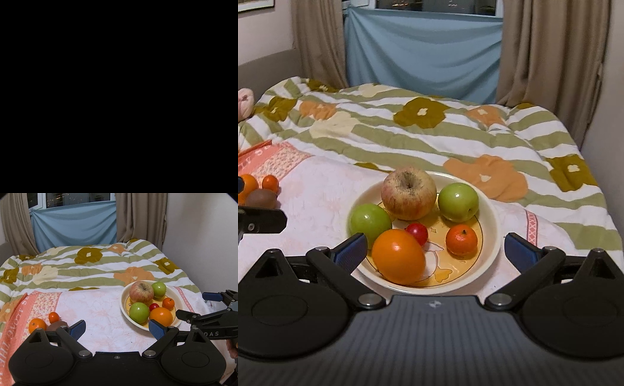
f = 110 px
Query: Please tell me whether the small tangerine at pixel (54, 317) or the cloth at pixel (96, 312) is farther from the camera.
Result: cloth
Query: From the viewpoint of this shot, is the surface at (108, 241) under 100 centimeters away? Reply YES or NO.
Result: NO
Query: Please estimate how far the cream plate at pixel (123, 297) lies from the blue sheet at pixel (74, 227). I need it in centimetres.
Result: 134.9
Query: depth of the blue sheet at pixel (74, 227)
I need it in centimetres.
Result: 115.9
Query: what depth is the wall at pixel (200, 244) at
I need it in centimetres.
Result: 70.9
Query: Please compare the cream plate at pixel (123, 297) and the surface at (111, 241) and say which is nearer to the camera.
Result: cream plate at pixel (123, 297)
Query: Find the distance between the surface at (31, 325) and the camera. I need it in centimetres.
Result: 22.2
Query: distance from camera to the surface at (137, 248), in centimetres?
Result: 106.9
